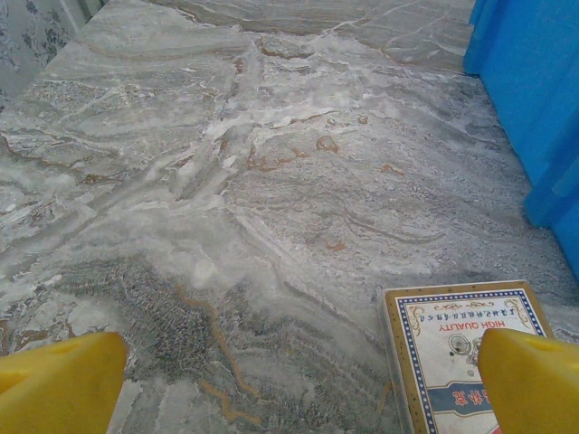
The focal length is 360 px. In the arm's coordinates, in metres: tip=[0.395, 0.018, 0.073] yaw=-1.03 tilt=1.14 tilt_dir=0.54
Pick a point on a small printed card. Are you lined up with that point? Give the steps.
Small printed card: pixel (435, 325)
Going straight down, the gripper lands at: (300, 400)
Offset right in the image ≈ 0.051 m
Offset up in the image ≈ 0.022 m
Image right, in the arm's axes = (cos(yaw), sin(yaw)) = (cos(-1.03), sin(-1.03)) = (0.515, -0.857)
Image up, in the arm's axes = (-sin(yaw), cos(yaw)) = (0.857, 0.515)
Move = offset right · image right + offset up · image up = 0.051 · (0.515, -0.857) + 0.022 · (0.857, 0.515) = (0.045, -0.032) m
Target = tip + move = (0.395, 0.018) + (0.045, -0.032) = (0.440, -0.014) m
Length of the move = √(0.045² + (-0.032)²) = 0.055 m
Lined up (within 0.02 m)? 0.055 ≥ 0.02, so no
